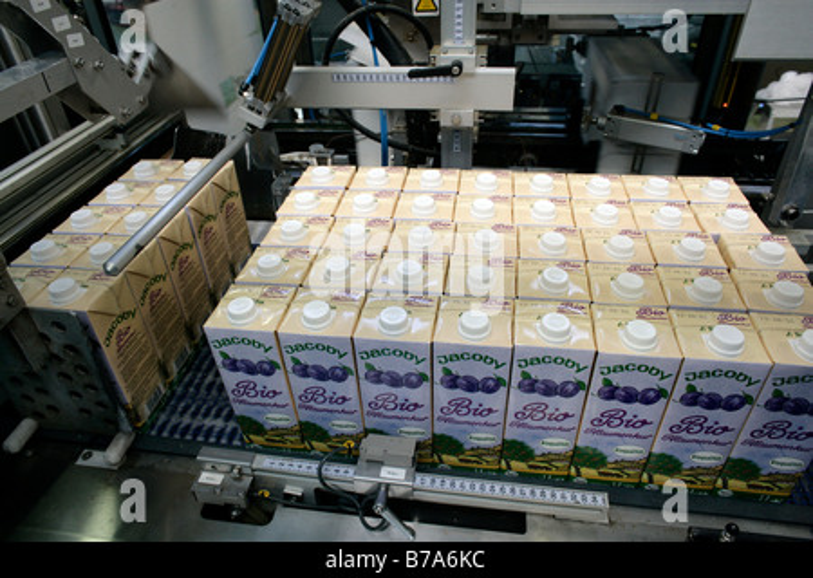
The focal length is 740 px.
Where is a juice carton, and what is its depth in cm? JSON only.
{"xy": [707, 396], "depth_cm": 74.9}
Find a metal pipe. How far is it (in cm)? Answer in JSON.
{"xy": [174, 206], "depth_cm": 92.7}
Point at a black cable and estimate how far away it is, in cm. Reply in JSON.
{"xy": [349, 495], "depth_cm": 84.4}
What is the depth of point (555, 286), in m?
0.810
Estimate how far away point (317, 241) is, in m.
0.910
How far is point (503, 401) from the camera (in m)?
0.795
